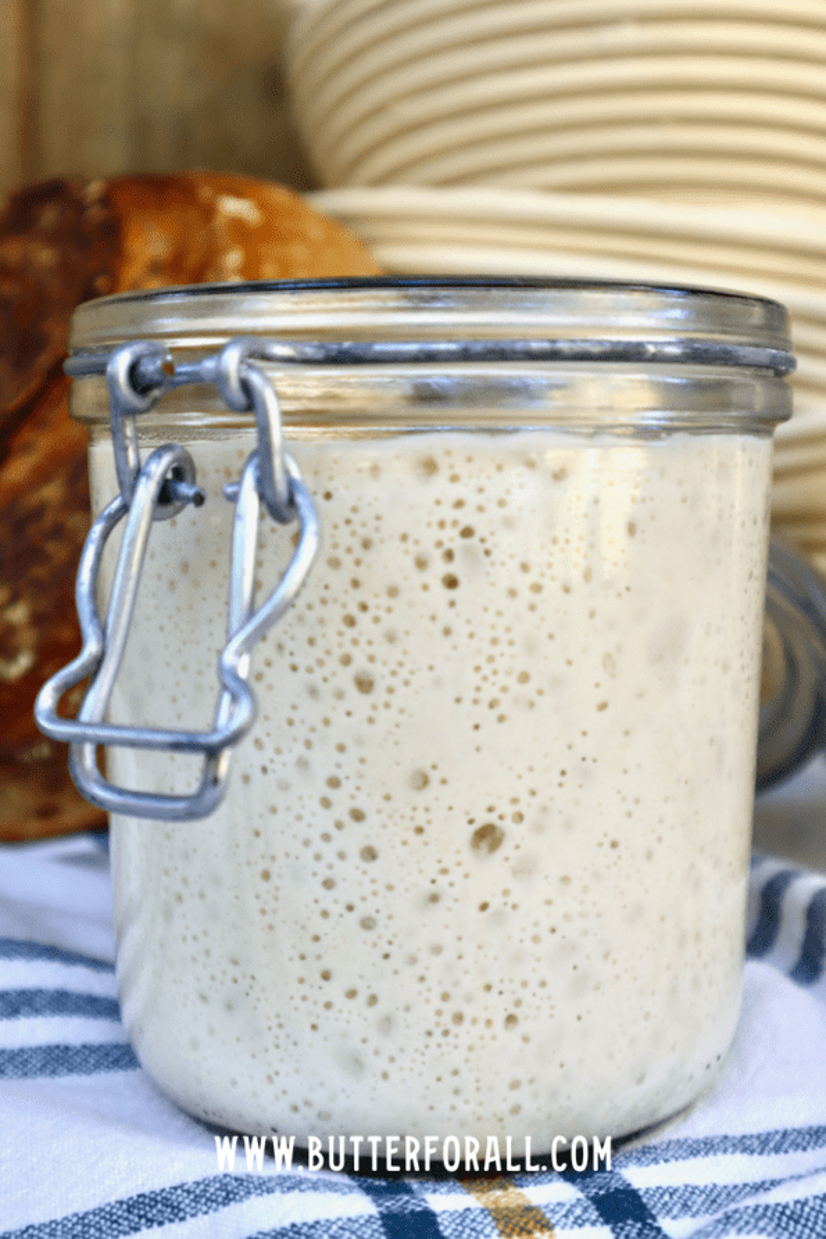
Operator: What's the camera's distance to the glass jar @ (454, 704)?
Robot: 26.5cm
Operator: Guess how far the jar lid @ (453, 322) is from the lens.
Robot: 25.9cm
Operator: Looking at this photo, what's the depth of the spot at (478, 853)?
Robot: 26.9cm
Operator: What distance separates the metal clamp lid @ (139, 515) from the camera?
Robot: 25.3cm
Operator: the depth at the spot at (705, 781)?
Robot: 28.7cm
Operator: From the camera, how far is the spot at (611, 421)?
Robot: 26.7cm
